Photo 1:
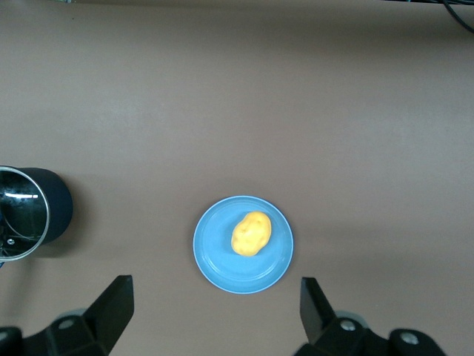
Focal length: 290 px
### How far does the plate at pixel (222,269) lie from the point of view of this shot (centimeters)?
58.9 cm

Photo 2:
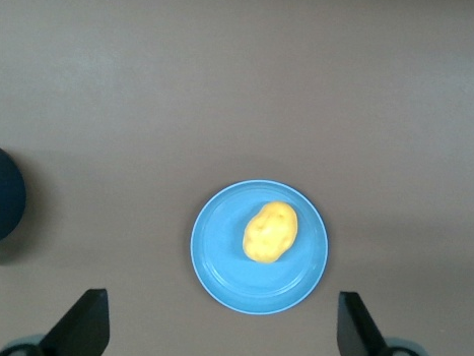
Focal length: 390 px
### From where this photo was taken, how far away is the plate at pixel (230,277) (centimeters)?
60.0 cm

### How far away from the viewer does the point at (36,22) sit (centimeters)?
57.9 cm

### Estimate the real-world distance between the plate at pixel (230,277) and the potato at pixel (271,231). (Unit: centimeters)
11.0 cm

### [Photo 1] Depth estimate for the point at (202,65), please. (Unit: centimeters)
57.1 cm

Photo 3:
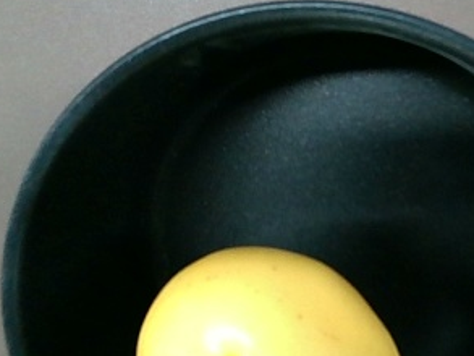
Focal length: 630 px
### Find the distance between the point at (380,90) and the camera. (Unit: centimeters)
21.8 cm

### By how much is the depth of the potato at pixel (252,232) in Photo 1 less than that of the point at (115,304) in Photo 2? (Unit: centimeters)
8.2 cm

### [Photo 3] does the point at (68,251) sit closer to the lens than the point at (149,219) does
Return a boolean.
true

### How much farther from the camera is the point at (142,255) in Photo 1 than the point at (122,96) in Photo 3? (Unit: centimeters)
42.4 cm

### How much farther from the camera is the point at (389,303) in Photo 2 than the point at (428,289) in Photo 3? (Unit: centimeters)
37.3 cm

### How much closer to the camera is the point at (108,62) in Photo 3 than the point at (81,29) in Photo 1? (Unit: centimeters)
32.3 cm

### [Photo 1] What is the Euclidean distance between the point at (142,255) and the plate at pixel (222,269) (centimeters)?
17.2 cm

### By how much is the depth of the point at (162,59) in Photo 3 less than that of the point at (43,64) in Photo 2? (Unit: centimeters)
42.8 cm

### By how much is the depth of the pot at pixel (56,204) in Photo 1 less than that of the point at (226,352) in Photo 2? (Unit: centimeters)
9.3 cm

